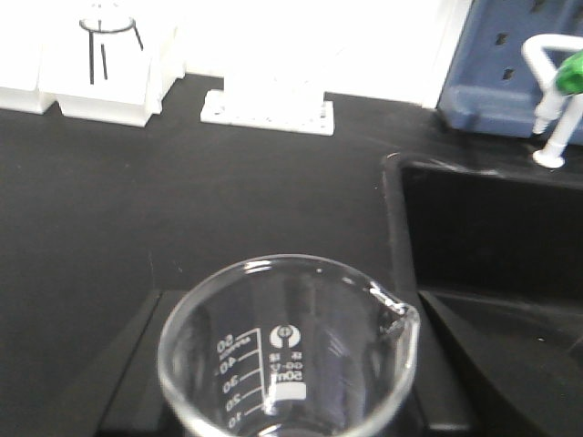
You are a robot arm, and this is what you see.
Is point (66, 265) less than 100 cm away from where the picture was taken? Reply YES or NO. YES
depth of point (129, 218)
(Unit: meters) 0.547 m
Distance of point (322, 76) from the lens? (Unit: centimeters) 68.2 cm
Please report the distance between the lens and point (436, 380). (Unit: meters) 0.093 m
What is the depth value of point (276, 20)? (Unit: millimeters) 778 mm
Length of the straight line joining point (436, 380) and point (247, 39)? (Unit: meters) 0.792 m
